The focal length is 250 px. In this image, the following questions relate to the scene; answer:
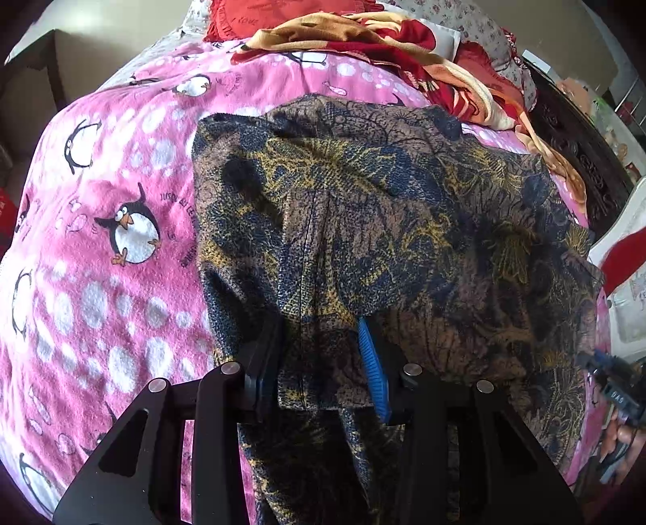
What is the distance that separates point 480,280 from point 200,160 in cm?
19.2

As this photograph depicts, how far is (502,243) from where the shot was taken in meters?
0.15

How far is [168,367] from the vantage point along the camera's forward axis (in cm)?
10.0

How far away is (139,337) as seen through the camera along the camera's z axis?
3.86 inches

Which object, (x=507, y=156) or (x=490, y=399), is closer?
(x=490, y=399)

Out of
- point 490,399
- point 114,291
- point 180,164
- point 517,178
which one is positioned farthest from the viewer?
point 517,178

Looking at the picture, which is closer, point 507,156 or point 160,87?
point 160,87

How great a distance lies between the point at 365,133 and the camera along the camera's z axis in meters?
0.13

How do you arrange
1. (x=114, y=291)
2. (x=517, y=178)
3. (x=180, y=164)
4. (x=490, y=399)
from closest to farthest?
1. (x=490, y=399)
2. (x=114, y=291)
3. (x=180, y=164)
4. (x=517, y=178)

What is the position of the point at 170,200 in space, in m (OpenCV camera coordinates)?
(-0.091, -0.039, 0.129)

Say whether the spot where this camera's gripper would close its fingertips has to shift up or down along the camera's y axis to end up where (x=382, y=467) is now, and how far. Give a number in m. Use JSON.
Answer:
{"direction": "down", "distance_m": 0.073}

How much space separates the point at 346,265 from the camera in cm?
12.0

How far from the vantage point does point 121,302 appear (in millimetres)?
98

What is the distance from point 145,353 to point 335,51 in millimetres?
295

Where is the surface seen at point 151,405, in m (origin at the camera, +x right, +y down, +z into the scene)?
(-0.053, 0.044, 0.055)

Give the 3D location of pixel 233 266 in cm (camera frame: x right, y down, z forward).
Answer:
(-4.0, 0.1, 11.1)

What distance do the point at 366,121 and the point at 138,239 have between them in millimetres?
151

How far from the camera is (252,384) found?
72 mm

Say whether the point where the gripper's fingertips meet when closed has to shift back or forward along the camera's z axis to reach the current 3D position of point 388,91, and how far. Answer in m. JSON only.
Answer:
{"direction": "forward", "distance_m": 0.058}

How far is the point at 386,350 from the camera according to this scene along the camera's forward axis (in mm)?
90

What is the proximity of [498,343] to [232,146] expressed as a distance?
0.21 metres

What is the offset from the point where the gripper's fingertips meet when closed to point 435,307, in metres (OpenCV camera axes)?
(0.068, -0.010, 0.001)

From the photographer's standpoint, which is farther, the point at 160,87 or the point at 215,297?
the point at 160,87

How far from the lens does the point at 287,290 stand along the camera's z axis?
0.369ft

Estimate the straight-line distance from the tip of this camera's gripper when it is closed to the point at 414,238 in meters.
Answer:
0.07

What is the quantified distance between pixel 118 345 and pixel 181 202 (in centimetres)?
9.0

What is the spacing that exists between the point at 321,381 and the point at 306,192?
0.09m
